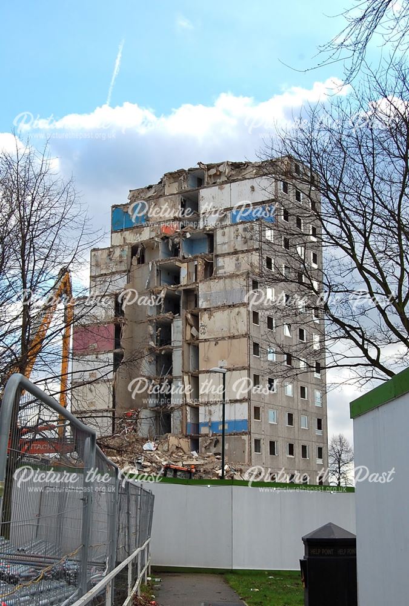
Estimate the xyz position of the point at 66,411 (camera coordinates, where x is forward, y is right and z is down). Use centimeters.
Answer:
(492, -93, 73)

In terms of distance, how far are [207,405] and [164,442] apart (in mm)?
5209

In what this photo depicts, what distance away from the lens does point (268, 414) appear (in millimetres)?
60719

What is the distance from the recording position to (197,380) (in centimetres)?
6394

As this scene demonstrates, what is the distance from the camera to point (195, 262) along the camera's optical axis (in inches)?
2621

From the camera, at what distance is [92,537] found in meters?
6.55

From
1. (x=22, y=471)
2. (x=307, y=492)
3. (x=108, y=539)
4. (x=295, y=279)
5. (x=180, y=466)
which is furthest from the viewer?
(x=180, y=466)

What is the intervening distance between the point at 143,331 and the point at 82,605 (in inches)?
2445

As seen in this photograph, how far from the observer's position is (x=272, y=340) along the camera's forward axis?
57469 mm

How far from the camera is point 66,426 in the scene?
5.09 m

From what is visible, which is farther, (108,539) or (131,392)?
(131,392)

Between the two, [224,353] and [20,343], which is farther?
[224,353]

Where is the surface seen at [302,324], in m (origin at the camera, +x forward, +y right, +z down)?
(17.50, 2.35, 0.52)

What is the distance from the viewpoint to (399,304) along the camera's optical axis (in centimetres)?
1542

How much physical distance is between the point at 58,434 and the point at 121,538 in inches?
217

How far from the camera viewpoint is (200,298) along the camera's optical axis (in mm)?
64062

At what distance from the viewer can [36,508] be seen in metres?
4.22

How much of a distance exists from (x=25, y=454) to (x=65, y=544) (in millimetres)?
1523

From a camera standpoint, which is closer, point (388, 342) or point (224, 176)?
point (388, 342)

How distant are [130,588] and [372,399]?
5840 mm

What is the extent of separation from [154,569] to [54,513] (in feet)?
54.0

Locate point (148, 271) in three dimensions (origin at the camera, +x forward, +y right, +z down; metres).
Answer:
(69.06, -5.36, -2.97)

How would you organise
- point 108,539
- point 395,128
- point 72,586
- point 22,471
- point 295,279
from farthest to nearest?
point 295,279
point 395,128
point 108,539
point 72,586
point 22,471
